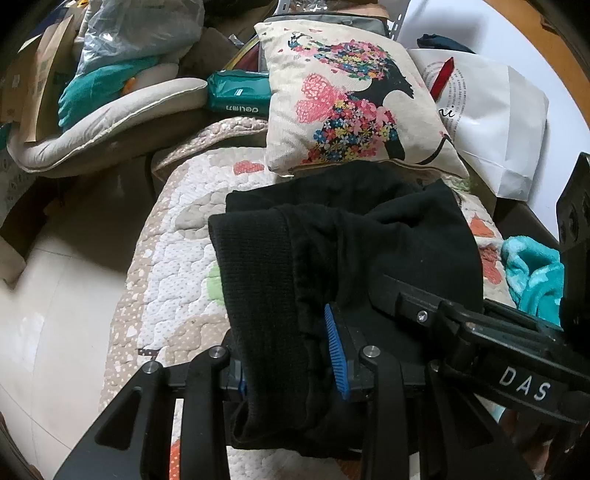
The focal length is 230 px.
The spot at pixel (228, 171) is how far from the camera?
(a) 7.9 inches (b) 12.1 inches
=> b
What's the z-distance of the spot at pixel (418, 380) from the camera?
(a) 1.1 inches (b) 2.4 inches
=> b
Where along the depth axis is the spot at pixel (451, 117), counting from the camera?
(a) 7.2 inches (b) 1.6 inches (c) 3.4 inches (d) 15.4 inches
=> d
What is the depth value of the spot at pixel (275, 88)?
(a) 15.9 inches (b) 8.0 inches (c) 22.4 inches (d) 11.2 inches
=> d
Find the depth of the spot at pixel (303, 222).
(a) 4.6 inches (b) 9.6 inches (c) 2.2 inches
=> a
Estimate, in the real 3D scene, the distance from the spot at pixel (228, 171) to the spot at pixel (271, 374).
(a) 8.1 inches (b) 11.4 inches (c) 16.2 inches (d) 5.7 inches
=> b
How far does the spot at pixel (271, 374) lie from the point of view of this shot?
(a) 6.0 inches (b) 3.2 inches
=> b
